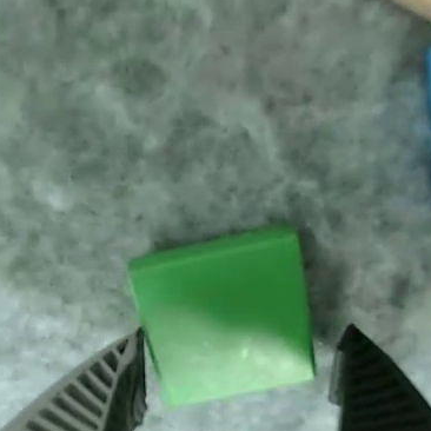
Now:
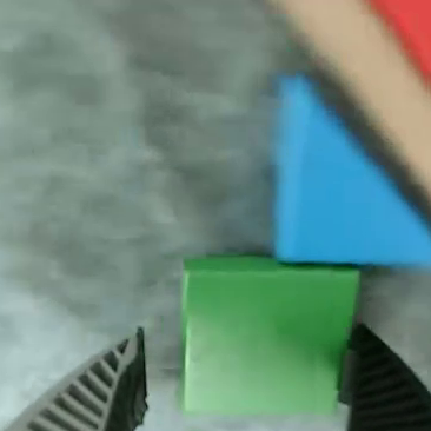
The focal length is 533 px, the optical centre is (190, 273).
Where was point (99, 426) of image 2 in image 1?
on the gripper
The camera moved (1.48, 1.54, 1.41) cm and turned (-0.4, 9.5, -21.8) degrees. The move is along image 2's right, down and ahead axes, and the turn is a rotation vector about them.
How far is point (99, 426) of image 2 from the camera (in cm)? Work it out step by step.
Match in image 1: it moves with the camera, so can't triangulate
Depth by eye: about 9.3 cm
